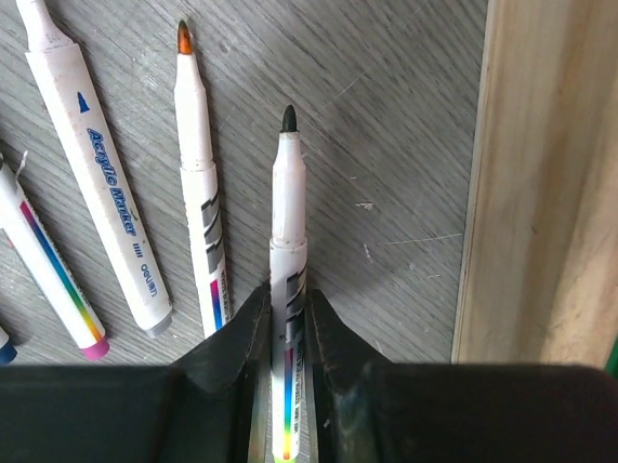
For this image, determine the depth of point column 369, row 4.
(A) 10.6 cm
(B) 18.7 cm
A
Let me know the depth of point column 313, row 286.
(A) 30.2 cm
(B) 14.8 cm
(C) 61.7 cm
B
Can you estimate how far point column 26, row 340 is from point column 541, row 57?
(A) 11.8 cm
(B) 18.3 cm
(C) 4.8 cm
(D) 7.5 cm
B
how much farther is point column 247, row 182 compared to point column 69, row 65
2.6 cm
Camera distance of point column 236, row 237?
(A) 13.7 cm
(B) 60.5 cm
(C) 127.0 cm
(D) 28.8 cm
A
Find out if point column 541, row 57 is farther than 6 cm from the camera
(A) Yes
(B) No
A
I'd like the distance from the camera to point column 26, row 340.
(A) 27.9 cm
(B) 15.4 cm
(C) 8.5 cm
B
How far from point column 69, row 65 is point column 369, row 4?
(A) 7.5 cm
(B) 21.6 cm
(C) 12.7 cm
A
